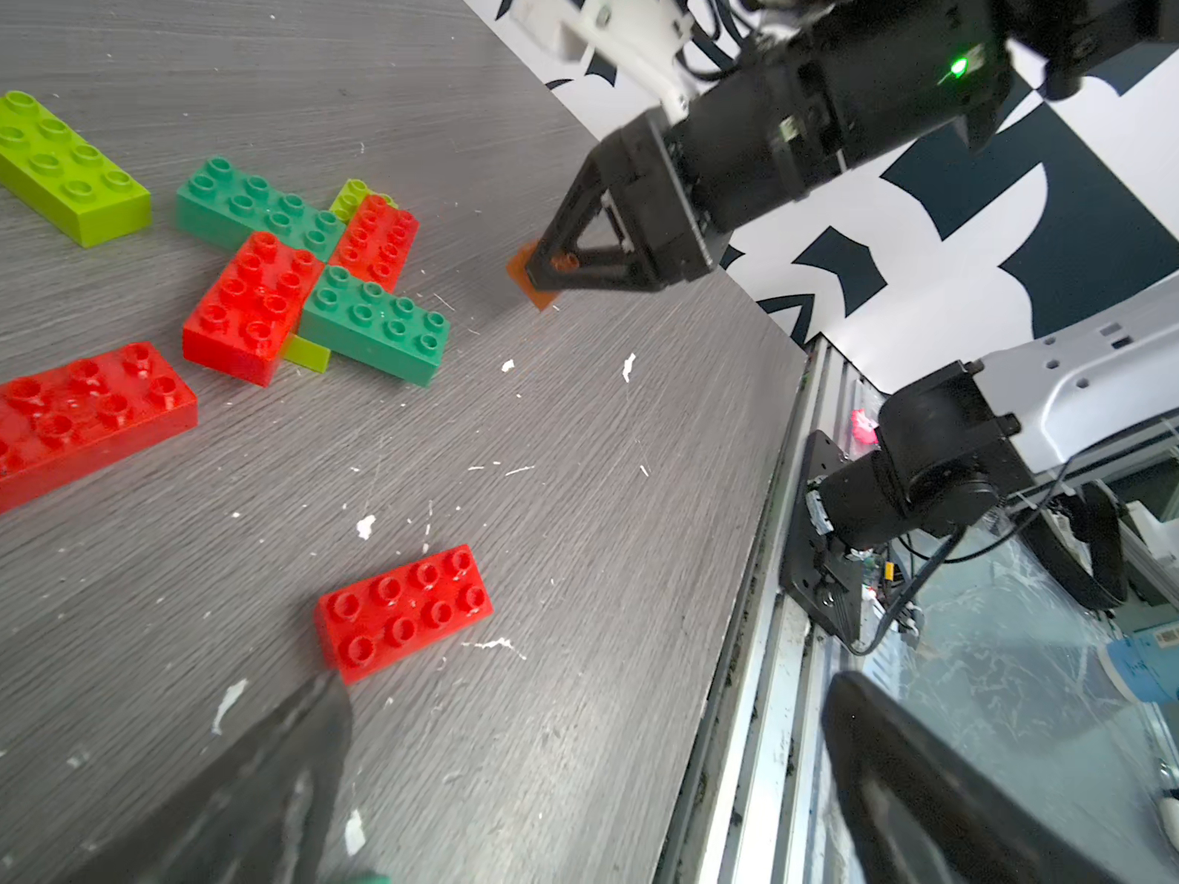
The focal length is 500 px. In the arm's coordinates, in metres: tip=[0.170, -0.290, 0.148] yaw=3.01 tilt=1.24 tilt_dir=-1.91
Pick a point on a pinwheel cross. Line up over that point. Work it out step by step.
Pinwheel cross: at (316, 286)
Going straight down, the gripper lands at: (391, 790)
Offset right in the picture ~ -0.089 m
Offset up in the picture ~ 0.178 m
Picture right, in the arm's axes = (cos(yaw), sin(yaw)) = (cos(3.01), sin(3.01)) = (-0.991, 0.131)
Picture up, in the arm's axes = (-sin(yaw), cos(yaw)) = (-0.131, -0.991)
Move = offset right * picture right + offset up * picture up = -0.089 * (-0.991, 0.131) + 0.178 * (-0.131, -0.991) = (0.065, -0.188) m
Goal = tip + move = (0.170, -0.290) + (0.065, -0.188) = (0.235, -0.478) m
Distance to move = sqrt(0.065**2 + (-0.188)**2) = 0.199 m
Lined up already (within 0.02 m)? 0.199 >= 0.02, so no
